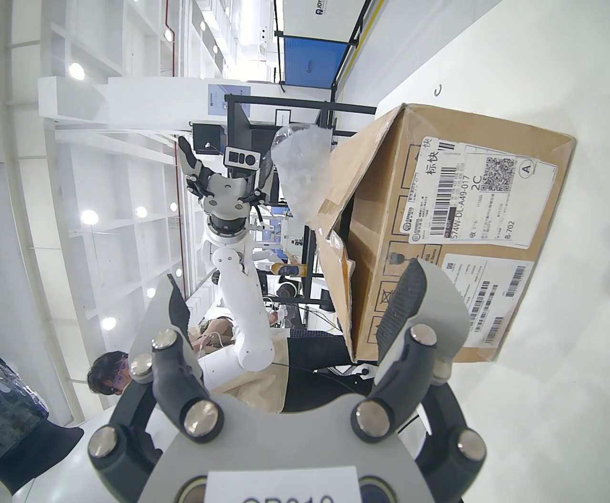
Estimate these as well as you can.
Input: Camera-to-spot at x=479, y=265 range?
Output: 8.2 inches.
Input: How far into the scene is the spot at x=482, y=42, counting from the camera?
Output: 10.8 inches.
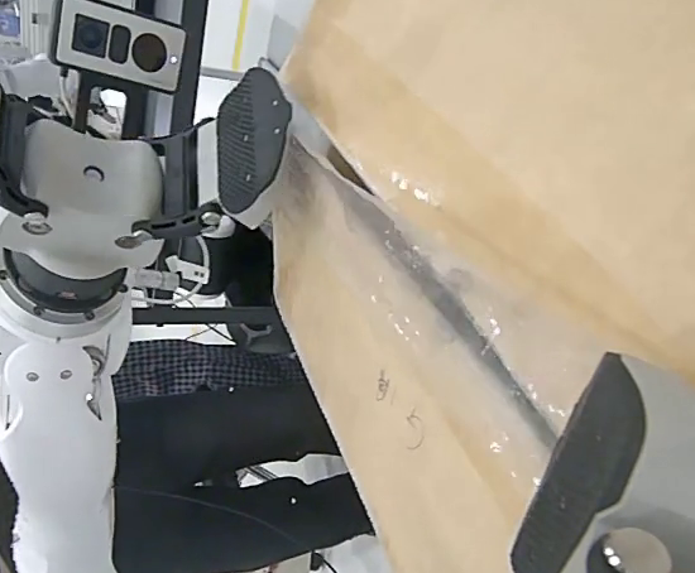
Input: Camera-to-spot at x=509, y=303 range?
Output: 6.6 inches.
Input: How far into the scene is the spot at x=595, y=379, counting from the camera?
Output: 3.8 inches.
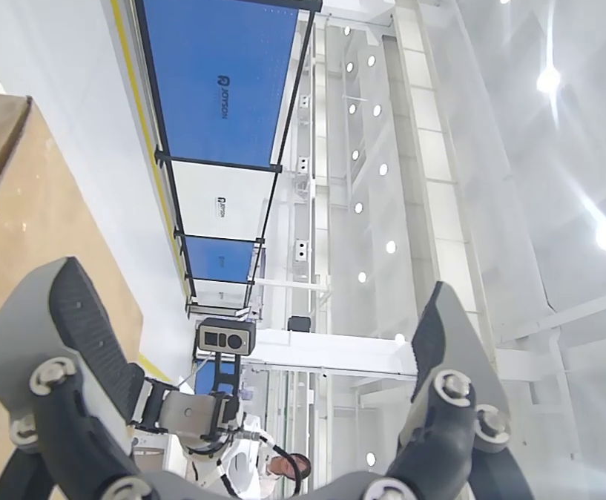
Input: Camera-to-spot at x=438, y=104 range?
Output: 238.1 inches.
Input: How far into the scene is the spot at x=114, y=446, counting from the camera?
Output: 2.6 inches.
